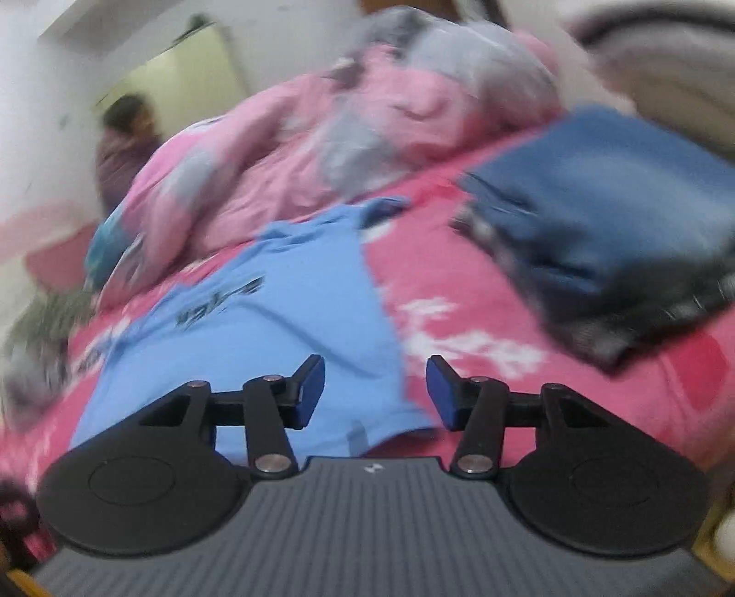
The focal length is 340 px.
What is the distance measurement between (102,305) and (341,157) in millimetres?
858

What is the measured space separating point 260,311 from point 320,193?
32.3 cm

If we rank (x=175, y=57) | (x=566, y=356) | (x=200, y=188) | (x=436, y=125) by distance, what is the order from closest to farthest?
(x=566, y=356)
(x=436, y=125)
(x=200, y=188)
(x=175, y=57)

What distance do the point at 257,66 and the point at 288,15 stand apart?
1.609 ft

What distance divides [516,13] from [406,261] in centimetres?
196.0

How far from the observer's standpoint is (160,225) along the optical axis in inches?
28.88

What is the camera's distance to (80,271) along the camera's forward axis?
110.3cm

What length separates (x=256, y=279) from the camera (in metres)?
0.50

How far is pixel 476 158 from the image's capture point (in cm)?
57.8

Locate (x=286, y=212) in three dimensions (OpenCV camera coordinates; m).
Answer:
(-0.172, -0.142, 0.658)

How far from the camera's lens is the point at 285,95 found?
83.2 centimetres

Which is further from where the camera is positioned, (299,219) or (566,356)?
(299,219)

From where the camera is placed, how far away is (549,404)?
77 millimetres

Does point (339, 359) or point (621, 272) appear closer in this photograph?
point (621, 272)

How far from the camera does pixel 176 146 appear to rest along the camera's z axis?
0.82 metres

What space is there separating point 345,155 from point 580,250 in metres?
0.55

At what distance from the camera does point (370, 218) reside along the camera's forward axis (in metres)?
0.48

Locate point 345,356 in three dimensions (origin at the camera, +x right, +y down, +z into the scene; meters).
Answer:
(-0.020, 0.051, 0.238)

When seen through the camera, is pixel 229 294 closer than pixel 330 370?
No

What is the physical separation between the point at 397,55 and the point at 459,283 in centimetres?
70.7

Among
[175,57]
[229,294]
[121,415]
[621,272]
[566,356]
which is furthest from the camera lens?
[175,57]

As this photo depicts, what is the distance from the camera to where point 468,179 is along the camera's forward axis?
298mm

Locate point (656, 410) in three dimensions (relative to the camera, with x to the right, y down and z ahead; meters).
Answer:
(0.138, 0.062, 0.116)
